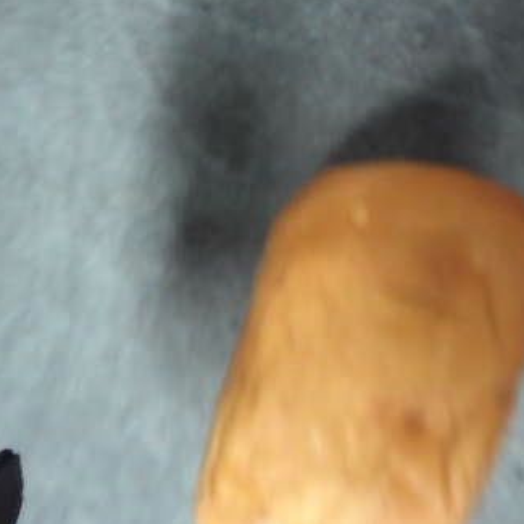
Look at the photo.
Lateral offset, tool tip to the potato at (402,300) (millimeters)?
right by 15
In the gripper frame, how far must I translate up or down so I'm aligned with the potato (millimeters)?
up by 35
